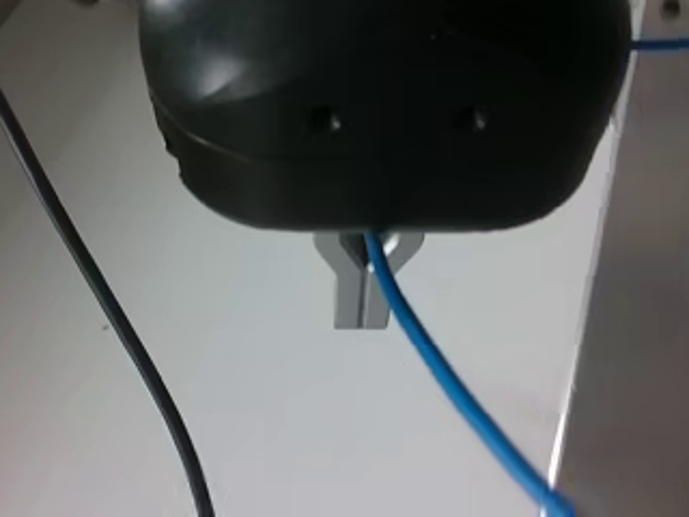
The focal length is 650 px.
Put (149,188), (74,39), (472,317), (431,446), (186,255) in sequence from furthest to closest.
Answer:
(74,39), (149,188), (186,255), (472,317), (431,446)

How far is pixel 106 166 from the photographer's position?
0.437 m

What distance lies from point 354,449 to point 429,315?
0.221 feet

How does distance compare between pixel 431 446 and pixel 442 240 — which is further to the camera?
pixel 442 240

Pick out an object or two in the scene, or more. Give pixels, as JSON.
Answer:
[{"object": "black cable", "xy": [113, 311]}, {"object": "blue cable", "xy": [453, 393]}]

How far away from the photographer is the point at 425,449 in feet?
0.803

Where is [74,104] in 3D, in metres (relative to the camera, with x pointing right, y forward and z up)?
(-0.211, 0.509, 0.120)

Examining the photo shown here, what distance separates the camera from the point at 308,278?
31.8 cm

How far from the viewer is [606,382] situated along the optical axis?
9.44 inches

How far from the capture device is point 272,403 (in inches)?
10.87

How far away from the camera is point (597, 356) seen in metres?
0.247

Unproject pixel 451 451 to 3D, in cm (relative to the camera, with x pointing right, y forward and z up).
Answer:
(3.9, 24.2, -7.1)

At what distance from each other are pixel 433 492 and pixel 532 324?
0.080m

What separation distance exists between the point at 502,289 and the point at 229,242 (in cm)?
14.8

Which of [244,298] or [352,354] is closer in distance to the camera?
[352,354]

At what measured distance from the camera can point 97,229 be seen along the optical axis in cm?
39.2

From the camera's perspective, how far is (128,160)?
0.434m

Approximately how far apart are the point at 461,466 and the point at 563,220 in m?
0.125
